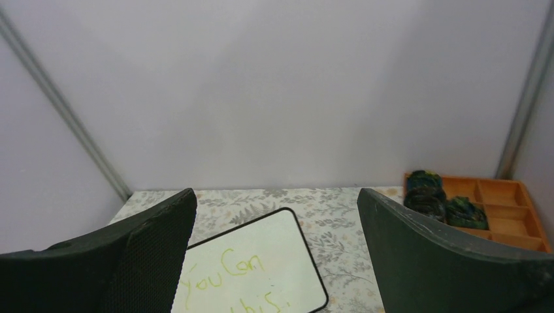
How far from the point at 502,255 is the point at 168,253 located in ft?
0.352

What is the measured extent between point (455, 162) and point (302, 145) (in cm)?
40.3

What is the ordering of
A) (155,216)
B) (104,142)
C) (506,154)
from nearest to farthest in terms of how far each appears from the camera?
(155,216), (506,154), (104,142)

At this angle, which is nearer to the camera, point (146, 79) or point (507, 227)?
point (507, 227)

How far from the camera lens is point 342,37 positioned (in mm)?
598

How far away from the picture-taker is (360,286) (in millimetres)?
594

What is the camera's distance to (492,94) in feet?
2.017

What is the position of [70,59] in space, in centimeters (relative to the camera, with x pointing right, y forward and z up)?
(-55.5, 74.2, 26.8)

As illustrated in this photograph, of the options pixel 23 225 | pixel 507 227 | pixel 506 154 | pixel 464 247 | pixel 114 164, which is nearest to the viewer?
pixel 464 247

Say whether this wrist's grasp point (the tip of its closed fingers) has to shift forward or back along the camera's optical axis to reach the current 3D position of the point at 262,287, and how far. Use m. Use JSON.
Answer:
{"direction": "forward", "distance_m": 0.380}

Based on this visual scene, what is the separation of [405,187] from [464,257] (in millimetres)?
721

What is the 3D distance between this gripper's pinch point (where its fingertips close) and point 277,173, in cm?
71.8

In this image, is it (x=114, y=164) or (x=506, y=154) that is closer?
(x=506, y=154)

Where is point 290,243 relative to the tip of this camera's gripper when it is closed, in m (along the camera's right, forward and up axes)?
(0.021, 0.388, -0.141)

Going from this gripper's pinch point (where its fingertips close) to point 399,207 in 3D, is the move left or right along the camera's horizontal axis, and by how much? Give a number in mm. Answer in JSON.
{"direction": "right", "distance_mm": 50}

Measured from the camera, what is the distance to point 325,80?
66.3cm

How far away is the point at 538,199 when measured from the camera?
23.70 inches

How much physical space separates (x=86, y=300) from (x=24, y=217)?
3.045 feet

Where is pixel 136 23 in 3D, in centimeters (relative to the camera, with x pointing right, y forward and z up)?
(-33.5, 65.4, 31.8)

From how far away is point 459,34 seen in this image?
0.556m

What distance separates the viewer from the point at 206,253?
52.2cm

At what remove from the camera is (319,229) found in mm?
735

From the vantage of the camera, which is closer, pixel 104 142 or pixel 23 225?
pixel 23 225

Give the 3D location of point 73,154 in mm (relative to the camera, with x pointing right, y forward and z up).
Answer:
(-643, 872, 17)

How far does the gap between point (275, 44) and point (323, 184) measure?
43.0 cm

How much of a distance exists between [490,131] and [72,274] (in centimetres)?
82.2

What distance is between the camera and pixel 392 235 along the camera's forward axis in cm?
10.6
